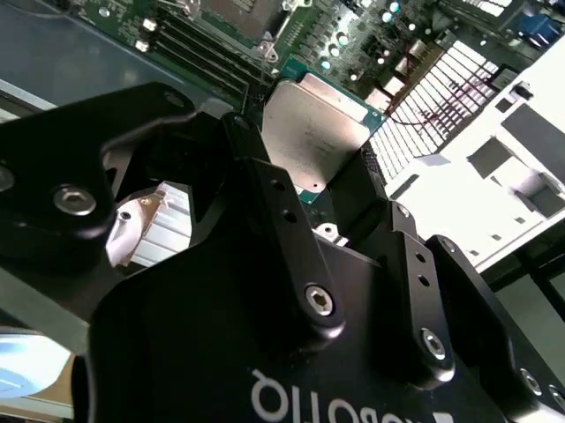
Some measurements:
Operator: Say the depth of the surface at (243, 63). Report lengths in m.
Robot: Approximately 0.337 m
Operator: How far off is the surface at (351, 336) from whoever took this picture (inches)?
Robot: Approximately 3.0 in
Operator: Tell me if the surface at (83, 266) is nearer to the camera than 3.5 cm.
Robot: No
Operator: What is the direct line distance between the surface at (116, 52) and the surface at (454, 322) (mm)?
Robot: Approximately 356 mm
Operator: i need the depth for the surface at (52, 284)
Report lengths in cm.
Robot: Approximately 6.1 cm
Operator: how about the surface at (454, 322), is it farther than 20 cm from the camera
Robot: No
